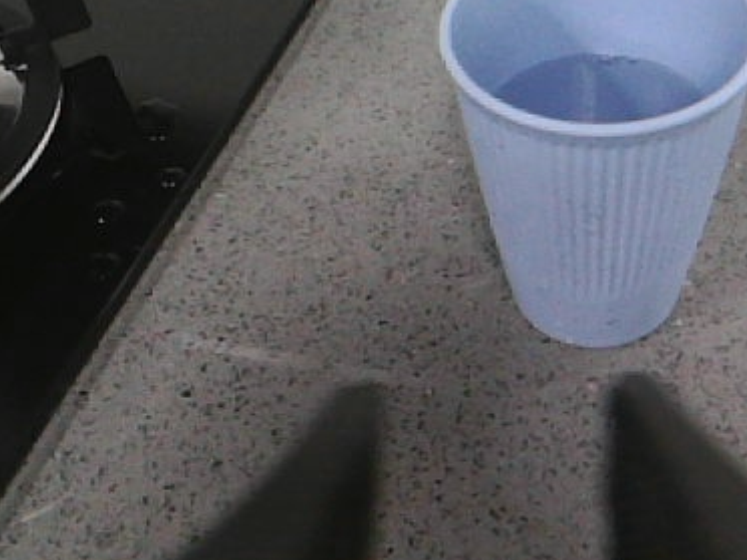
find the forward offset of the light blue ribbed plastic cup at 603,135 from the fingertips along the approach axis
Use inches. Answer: Around 4in to go.
